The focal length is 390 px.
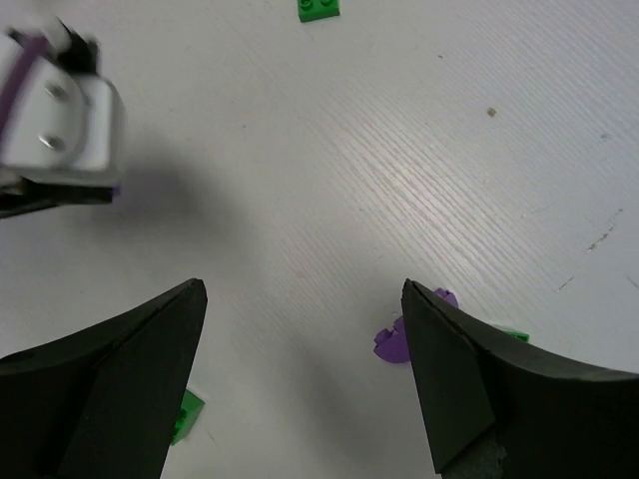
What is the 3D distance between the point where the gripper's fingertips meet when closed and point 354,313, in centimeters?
14.8

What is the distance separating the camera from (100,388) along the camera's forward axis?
0.077 metres

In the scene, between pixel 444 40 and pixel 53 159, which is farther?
pixel 444 40

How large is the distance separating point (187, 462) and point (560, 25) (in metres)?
0.431

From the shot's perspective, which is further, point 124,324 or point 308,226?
point 308,226

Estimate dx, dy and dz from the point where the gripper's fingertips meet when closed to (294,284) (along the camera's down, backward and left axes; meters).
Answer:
(0.014, -0.152, 0.014)

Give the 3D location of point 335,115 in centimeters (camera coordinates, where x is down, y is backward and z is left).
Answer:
(-10.0, -29.9, -1.2)

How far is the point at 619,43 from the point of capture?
25.6cm

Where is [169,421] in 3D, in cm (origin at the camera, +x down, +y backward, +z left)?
(5.2, -11.4, 4.4)

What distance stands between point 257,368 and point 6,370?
0.831ft

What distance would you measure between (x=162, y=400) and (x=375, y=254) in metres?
0.202

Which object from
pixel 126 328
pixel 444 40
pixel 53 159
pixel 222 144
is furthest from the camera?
pixel 222 144

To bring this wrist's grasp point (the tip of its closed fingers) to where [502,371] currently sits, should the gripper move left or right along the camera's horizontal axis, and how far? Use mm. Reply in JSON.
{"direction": "right", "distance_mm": 39}

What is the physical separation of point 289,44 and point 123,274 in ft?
0.783

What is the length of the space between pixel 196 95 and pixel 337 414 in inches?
11.08

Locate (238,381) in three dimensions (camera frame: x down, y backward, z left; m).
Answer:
(0.108, -0.309, 0.065)

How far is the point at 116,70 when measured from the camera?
13.72 inches

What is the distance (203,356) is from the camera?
0.317 meters

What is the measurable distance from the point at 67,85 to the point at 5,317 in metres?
0.321

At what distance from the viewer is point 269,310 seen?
30.5 cm

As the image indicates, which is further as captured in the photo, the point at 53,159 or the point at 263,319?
the point at 263,319

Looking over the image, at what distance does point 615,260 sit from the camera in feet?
0.826

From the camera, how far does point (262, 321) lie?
30.6 cm

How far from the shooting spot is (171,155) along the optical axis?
1.088 feet

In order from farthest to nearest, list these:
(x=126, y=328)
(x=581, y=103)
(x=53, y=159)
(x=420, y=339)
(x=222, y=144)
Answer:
(x=222, y=144) > (x=581, y=103) > (x=53, y=159) > (x=420, y=339) > (x=126, y=328)

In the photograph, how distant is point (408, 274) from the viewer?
28.2 cm

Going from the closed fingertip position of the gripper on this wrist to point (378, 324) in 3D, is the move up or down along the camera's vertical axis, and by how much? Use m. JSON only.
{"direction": "down", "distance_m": 0.041}
